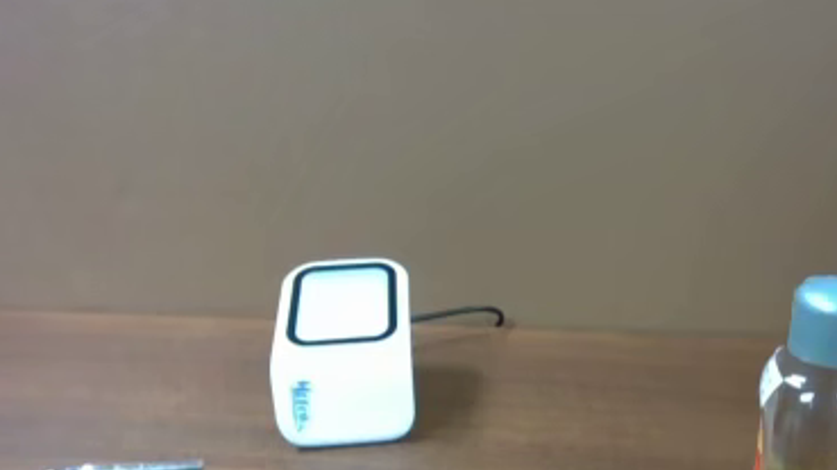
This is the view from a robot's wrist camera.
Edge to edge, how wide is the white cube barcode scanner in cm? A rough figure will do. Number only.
9
